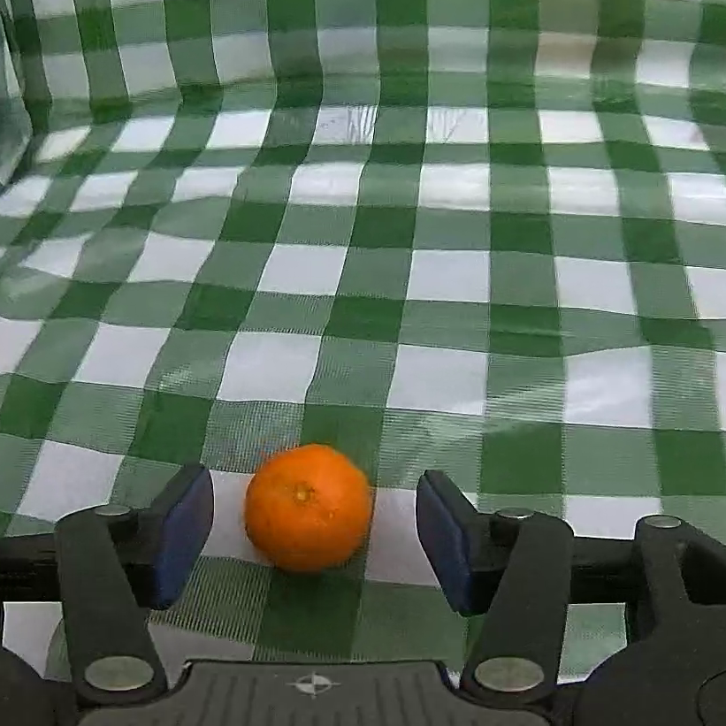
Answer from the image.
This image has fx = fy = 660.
The orange fruit at pixel [309, 501] has a width of 38 millimeters.
A string stretched from the orange fruit at pixel [309, 501] to the cloth at pixel [544, 118] would measure 259 millimeters.
Between the cloth at pixel [544, 118] and the orange fruit at pixel [309, 501], the lens is nearest to the orange fruit.
